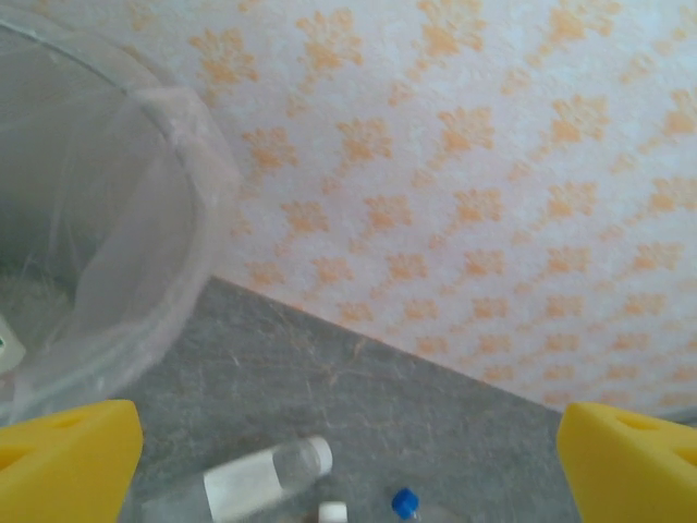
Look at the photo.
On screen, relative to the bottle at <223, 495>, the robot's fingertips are higher.
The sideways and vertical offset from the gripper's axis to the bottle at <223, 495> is 11.9 cm to the left and 30.6 cm down.
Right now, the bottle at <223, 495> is 38.4 cm from the gripper tips.
